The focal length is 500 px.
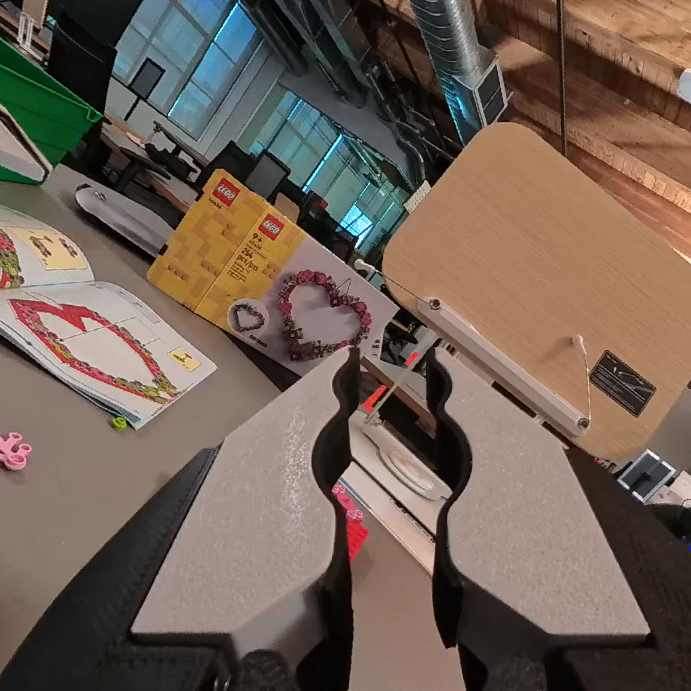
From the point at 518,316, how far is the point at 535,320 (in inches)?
0.75

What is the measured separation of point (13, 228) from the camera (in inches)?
15.81

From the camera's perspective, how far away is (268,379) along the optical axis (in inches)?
20.72

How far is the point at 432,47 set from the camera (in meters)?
4.245

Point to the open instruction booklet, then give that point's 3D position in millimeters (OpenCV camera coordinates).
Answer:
(59, 317), at (-179, -14, 342)

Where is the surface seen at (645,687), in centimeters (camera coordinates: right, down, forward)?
(3.5, 4.0, 5.0)

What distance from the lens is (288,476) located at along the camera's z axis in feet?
0.289

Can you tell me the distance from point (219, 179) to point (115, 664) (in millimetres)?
522

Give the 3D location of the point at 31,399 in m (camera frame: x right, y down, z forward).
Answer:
(-0.156, 0.030, 0.267)

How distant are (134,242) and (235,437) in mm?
609

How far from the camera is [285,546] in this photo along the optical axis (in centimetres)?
7.4

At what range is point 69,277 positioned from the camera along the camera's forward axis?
1.374ft

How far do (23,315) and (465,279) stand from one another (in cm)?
37.1

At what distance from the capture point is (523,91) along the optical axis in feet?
15.971

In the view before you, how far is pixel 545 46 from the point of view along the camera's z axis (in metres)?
4.627

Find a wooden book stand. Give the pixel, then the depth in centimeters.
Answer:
(552,291), 50.8 centimeters

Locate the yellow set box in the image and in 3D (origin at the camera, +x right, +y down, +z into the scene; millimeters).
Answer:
(264, 279), at (-83, -67, 563)
